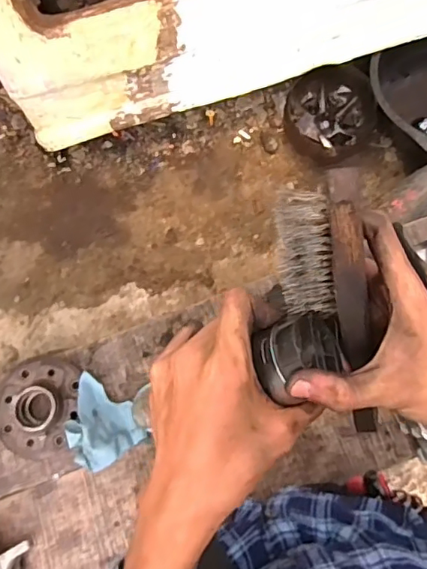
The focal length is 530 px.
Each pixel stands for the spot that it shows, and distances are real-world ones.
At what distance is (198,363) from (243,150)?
3.968 feet

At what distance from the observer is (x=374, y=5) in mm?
1249

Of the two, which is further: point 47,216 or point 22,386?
point 47,216

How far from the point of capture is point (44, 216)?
144.2 centimetres

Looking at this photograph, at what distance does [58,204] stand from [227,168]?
46.8 centimetres

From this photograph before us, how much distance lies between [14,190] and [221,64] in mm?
639

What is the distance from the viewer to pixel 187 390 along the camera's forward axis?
308mm

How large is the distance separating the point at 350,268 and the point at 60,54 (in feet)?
3.436

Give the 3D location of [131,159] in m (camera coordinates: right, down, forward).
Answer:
(-0.224, -0.345, 1.428)

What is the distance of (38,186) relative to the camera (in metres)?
1.421

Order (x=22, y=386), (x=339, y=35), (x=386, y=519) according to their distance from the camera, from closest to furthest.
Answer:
(x=386, y=519), (x=22, y=386), (x=339, y=35)

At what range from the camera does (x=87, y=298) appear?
1387mm

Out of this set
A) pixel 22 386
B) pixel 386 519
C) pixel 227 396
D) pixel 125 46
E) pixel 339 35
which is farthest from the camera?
pixel 339 35

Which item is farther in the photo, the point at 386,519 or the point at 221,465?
the point at 386,519

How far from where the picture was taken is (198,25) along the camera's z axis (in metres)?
1.154

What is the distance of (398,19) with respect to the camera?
128.6cm

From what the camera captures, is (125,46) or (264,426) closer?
(264,426)

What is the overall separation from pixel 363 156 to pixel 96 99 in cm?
71.8

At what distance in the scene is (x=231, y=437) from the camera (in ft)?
0.988

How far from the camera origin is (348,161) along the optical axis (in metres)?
1.412

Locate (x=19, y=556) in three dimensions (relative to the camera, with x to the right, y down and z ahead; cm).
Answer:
(-27.3, 37.6, 81.7)

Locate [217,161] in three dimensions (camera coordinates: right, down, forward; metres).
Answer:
(0.010, -0.340, 1.428)

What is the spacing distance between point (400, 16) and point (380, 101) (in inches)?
8.99
